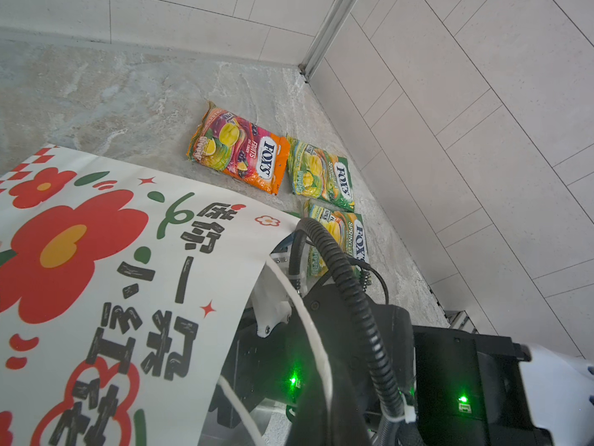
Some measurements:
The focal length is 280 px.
Please determine how far apart the crisp bag @ (233, 145) and the Spring Tea packet @ (317, 170) are.
Answer:
7.1 inches
Actual length of the crisp bag @ (233, 145), please.
Answer:
6.6 inches
Tell me how far into the scene the crisp bag @ (233, 145) sits, measured from the camera.
Answer:
20.1 inches
